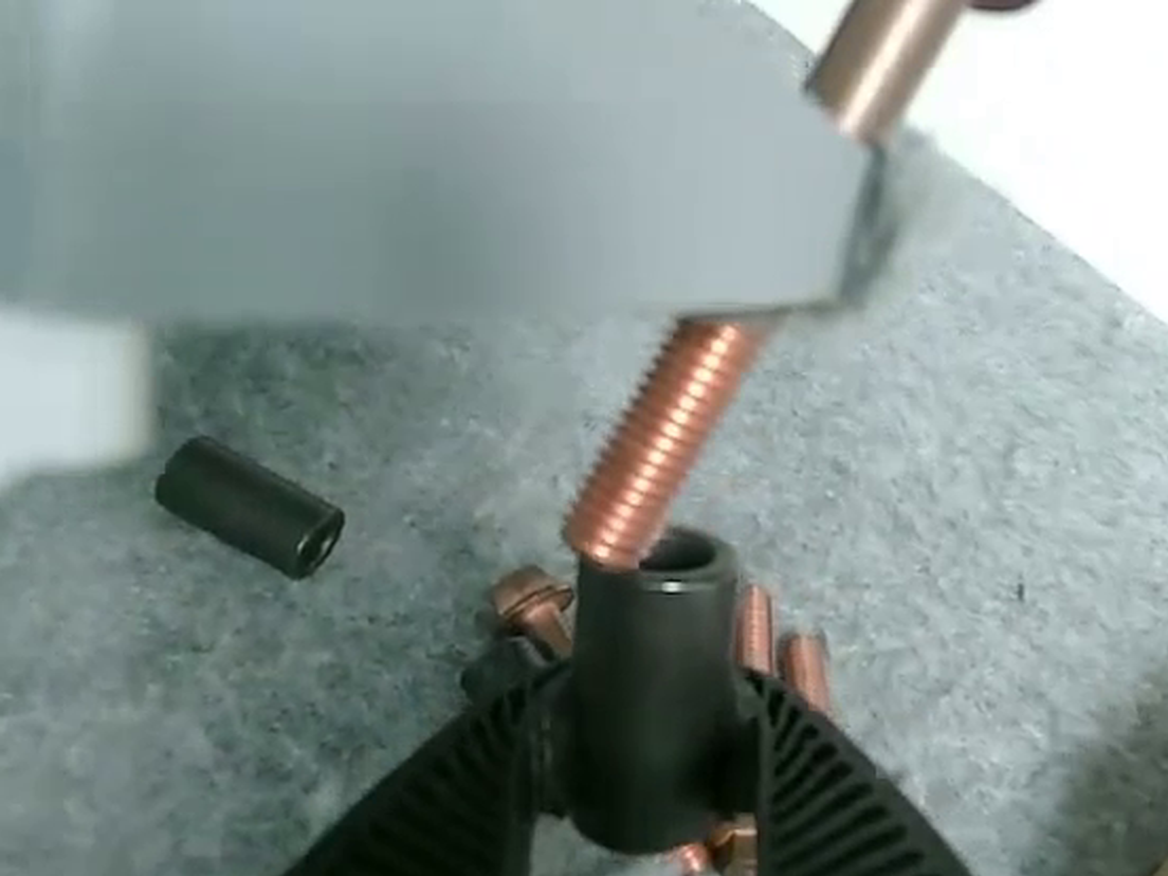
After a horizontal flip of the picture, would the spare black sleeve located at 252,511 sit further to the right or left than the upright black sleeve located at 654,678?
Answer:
right
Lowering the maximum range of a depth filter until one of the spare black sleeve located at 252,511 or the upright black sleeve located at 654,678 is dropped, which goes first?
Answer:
the spare black sleeve
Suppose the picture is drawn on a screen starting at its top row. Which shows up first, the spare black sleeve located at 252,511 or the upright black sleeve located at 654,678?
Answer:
the spare black sleeve
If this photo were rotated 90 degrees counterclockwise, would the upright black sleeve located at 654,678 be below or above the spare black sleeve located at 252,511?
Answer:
above
